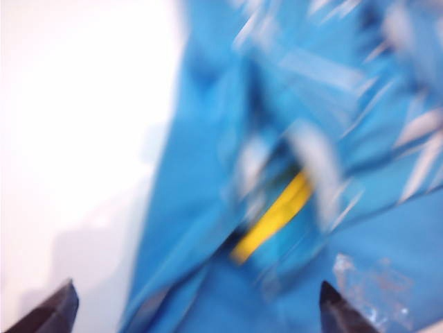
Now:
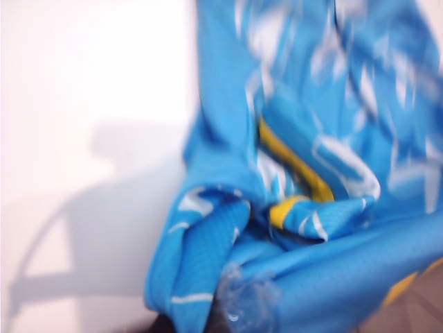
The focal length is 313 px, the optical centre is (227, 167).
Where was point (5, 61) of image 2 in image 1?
out of view
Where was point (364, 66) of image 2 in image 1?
out of view
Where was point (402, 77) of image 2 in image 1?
out of view
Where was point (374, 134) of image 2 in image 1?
out of view
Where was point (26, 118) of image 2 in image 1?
out of view
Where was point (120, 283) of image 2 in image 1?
out of view
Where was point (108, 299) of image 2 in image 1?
out of view
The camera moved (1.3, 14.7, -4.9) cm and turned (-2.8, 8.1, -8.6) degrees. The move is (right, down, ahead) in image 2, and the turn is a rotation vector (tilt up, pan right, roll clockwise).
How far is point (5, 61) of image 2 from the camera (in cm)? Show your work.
Match in image 1: out of view, so can't triangulate
Depth by eye ≈ 20.4 cm
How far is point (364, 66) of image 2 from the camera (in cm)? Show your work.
Match in image 1: out of view, so can't triangulate
Depth by eye ≈ 30.6 cm
